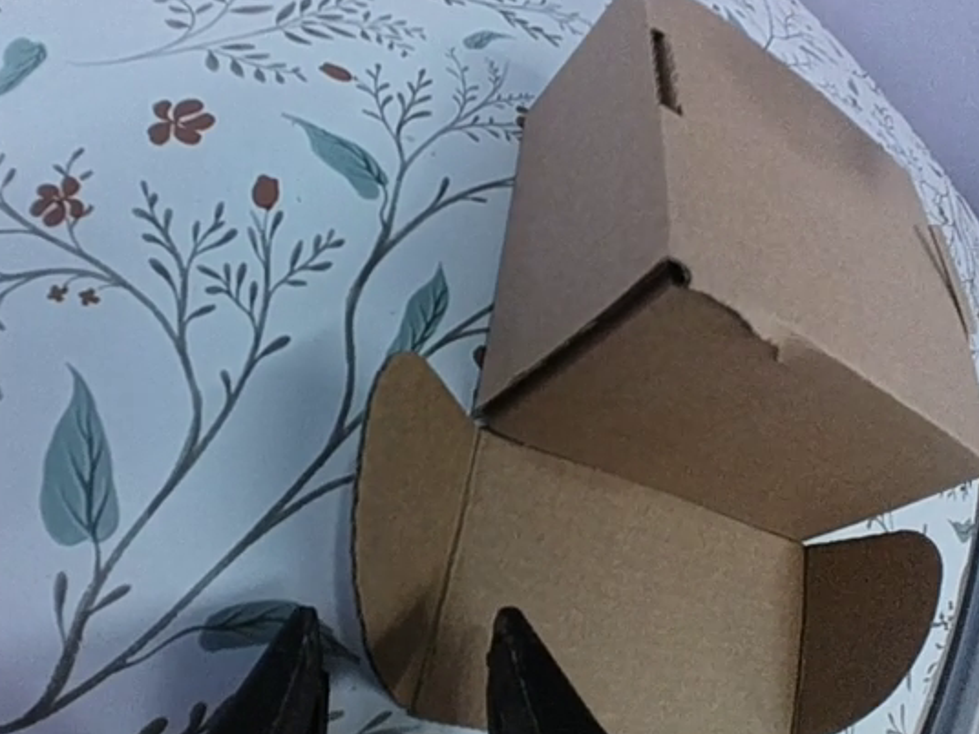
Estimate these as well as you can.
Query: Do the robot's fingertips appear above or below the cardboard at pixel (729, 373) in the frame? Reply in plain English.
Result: In the frame, the robot's fingertips are below the cardboard at pixel (729, 373).
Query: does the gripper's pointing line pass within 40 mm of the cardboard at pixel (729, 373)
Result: No.
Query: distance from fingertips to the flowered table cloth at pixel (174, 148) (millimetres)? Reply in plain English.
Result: About 114 mm straight-line.
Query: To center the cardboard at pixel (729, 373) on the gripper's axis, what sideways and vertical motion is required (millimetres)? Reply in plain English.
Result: It's 51 mm right and 41 mm up in the gripper's frame.
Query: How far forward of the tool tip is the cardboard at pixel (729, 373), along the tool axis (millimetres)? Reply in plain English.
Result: 16 mm in the pointing direction.
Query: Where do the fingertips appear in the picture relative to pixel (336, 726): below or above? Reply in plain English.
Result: In the picture, the fingertips are above pixel (336, 726).
